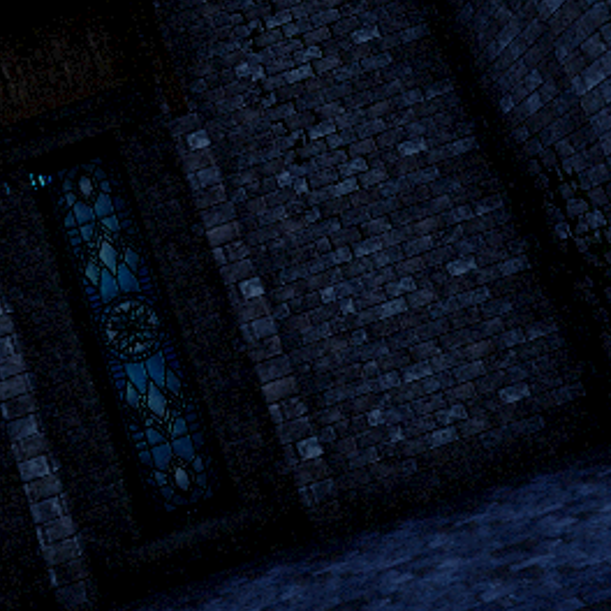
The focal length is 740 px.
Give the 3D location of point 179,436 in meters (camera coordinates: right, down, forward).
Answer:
(-1.60, 1.58, 9.21)

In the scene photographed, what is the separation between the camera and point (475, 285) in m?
9.24

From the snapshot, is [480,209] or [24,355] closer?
[24,355]

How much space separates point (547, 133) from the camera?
8.18 m

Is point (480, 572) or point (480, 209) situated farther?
point (480, 209)

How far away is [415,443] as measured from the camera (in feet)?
29.8

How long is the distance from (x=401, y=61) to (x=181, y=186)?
3.16 meters

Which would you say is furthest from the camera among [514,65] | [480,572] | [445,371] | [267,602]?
[445,371]

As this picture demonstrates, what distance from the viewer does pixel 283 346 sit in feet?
29.2

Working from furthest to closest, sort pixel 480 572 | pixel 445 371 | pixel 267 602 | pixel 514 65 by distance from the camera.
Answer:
pixel 445 371 → pixel 514 65 → pixel 267 602 → pixel 480 572

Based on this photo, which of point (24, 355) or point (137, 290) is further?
point (137, 290)

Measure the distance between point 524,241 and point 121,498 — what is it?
18.5 feet

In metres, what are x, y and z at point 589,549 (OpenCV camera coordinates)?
(2.13, 1.85, 6.49)

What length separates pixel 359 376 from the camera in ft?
29.7

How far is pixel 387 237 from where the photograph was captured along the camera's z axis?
361 inches

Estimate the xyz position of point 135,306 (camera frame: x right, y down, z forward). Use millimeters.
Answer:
(-2184, 0, 9238)

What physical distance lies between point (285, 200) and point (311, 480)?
328 cm

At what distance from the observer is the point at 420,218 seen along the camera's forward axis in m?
9.22

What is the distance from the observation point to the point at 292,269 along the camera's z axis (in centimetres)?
902

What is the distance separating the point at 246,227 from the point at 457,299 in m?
2.62

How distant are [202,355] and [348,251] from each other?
7.11ft

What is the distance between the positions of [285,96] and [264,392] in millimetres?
3638

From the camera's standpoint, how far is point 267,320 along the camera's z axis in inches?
350
